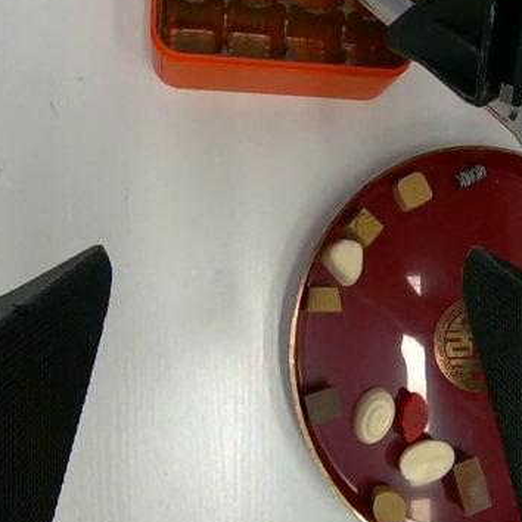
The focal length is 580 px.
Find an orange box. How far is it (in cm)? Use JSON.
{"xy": [249, 16], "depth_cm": 42.5}
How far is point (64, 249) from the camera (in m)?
0.393
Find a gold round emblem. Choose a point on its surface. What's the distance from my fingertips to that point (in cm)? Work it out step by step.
Where the fingertips would meet: at (286, 264), depth ≈ 14.9 cm
Gold round emblem: at (456, 356), depth ≈ 43.5 cm
Ahead = object depth - fingertip depth = 43.5 - 14.9 = 28.6 cm
Right of the fingertips ≈ 12.2 cm
Down from the fingertips ≈ 10.4 cm
Distance = √(ahead² + right² + down²) = √(28.6² + 12.2² + 10.4²) = 32.8 cm
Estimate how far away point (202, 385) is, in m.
0.397
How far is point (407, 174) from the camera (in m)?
0.448
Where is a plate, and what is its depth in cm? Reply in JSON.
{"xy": [397, 336], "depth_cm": 42.8}
